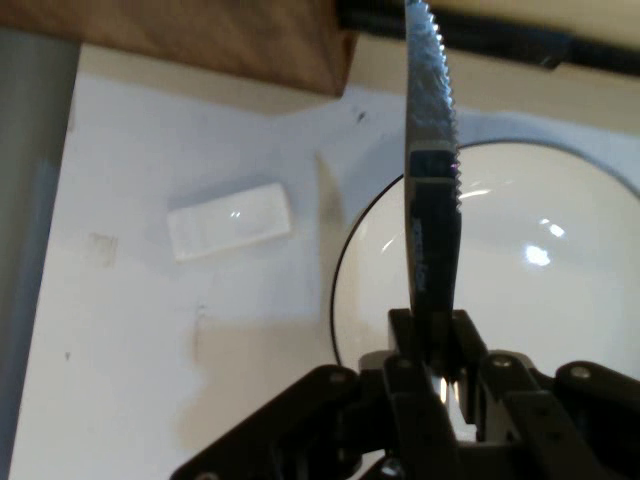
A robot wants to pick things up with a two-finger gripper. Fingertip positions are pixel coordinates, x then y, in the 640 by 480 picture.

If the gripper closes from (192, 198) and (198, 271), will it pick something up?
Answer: Yes

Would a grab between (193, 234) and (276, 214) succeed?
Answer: No

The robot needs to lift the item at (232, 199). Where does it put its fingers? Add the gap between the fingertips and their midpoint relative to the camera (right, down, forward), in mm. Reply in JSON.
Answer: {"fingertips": [[225, 182], [244, 266]], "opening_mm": 54, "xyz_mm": [-52, -9, 370]}

